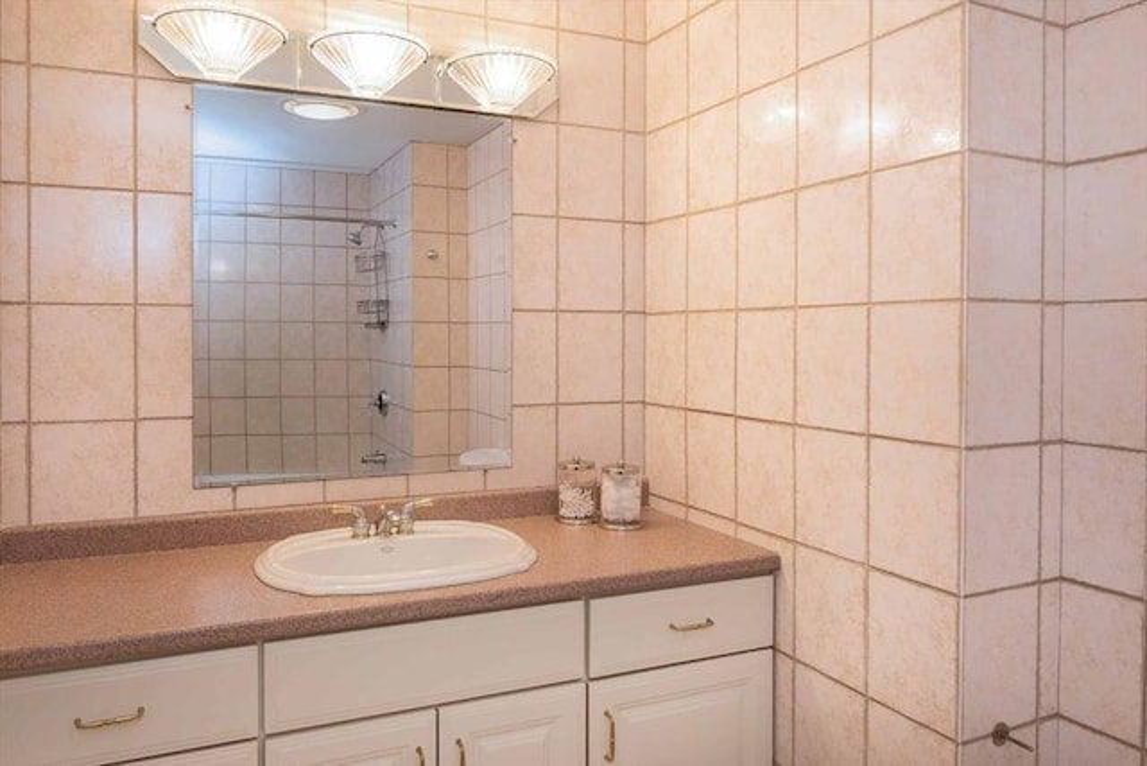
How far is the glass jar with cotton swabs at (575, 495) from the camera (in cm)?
195.1
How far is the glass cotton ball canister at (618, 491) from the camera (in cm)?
189.4
